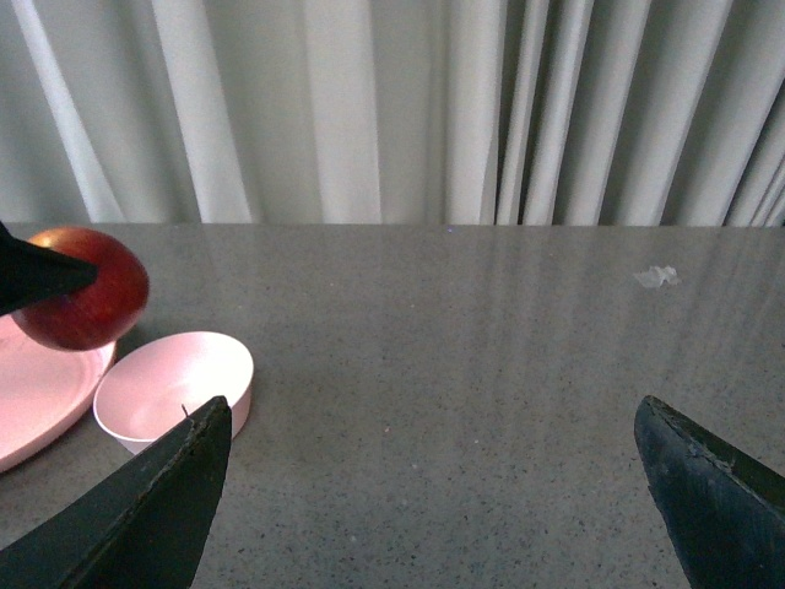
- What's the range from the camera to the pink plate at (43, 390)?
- ~42.7 cm
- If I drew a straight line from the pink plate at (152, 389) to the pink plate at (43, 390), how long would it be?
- ~10.5 cm
